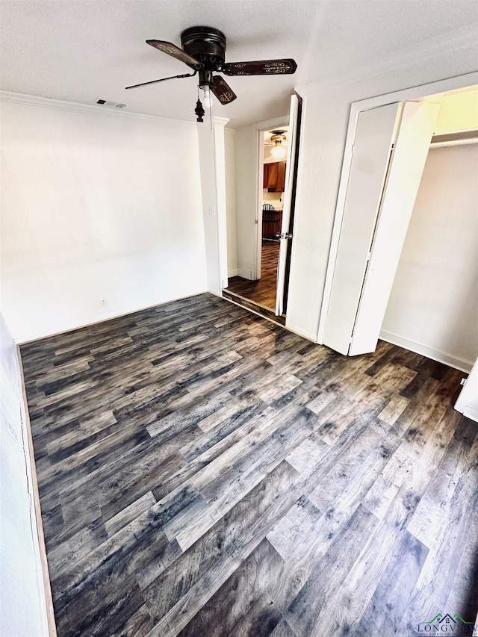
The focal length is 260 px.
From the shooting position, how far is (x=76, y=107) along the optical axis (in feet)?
8.70

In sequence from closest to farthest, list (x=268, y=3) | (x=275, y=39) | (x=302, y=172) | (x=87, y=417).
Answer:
1. (x=268, y=3)
2. (x=275, y=39)
3. (x=87, y=417)
4. (x=302, y=172)

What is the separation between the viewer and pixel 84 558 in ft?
4.10

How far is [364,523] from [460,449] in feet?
3.08

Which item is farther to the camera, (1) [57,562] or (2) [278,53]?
(2) [278,53]

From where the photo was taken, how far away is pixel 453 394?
2.21 metres

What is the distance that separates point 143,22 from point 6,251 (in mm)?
2442

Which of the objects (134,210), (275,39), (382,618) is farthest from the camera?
(134,210)

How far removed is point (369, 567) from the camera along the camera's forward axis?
121 cm

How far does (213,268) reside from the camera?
13.6 ft

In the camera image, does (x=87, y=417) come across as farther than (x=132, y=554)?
Yes

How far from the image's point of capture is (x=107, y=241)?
3252 millimetres

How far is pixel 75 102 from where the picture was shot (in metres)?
2.60

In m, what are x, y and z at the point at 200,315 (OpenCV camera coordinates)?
(-0.54, -0.04, 3.61)

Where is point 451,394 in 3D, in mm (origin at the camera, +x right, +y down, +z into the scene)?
(1812, 650, 2207)

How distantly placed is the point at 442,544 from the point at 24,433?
255cm

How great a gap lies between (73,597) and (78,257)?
3019 millimetres

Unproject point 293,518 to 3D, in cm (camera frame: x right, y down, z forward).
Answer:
(29, 107, 139)

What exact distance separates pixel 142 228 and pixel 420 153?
3085mm

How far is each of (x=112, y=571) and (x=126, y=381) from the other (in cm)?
141

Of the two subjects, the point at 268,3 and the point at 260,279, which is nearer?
the point at 268,3

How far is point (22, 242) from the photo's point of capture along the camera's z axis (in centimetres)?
273

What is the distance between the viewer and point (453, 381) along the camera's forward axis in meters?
2.37
